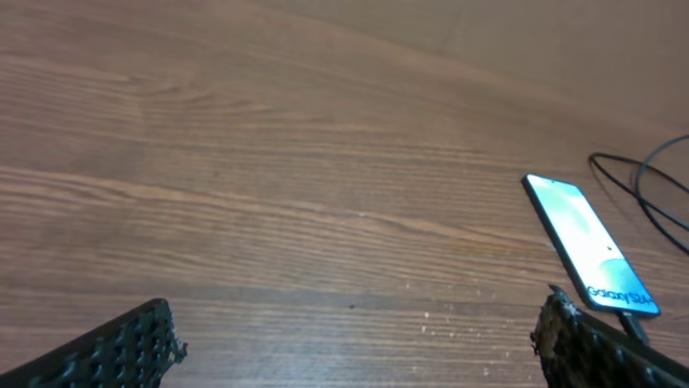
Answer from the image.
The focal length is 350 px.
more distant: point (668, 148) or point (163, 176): point (668, 148)
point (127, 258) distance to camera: 7.8 inches
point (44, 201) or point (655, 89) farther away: point (655, 89)
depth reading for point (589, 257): 12.7 inches
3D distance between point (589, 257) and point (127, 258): 14.7 inches
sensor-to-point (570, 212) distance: 14.2 inches
